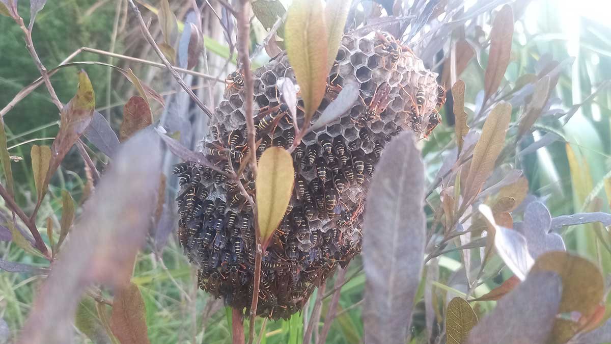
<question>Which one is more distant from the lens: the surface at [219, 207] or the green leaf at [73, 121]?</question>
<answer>the surface at [219, 207]</answer>
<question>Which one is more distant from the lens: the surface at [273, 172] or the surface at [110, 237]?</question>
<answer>the surface at [273, 172]</answer>
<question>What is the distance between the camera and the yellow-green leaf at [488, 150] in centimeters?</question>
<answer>18.9 cm</answer>
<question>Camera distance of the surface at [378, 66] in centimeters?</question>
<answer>21.2 cm</answer>
